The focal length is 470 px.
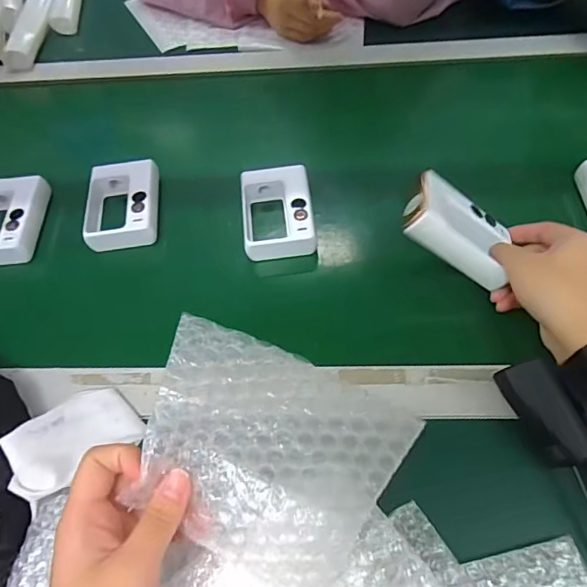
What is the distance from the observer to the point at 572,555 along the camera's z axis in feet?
0.911

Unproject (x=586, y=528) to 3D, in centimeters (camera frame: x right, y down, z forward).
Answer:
(18.7, 15.0, 29.8)

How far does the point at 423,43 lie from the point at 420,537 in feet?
1.895

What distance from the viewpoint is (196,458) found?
0.253 metres

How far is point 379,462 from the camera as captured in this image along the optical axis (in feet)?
0.762

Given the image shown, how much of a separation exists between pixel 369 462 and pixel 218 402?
0.082 m

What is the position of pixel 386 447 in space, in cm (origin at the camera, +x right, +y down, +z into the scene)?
(4.5, 7.6, 22.9)

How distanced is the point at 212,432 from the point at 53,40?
2.086 feet

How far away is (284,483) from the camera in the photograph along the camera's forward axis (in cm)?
24.5

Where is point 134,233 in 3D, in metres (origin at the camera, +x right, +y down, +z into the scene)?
(-0.148, -0.056, 0.435)

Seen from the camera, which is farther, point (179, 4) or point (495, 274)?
point (179, 4)

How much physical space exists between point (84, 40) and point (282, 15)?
0.279 metres

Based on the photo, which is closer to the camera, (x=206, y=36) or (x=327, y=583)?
(x=327, y=583)

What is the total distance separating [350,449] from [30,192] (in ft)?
1.348

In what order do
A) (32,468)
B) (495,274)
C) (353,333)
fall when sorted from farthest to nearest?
(353,333), (495,274), (32,468)

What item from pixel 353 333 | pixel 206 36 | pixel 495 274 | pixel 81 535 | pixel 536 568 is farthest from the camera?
pixel 206 36

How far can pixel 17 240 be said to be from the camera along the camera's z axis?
435 mm

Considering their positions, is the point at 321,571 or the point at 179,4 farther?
the point at 179,4

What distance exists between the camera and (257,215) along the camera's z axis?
479 millimetres

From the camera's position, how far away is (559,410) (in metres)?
0.297

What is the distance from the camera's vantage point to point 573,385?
30.1 cm

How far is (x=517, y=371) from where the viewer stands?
12.12 inches

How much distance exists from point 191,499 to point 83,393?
0.153 m
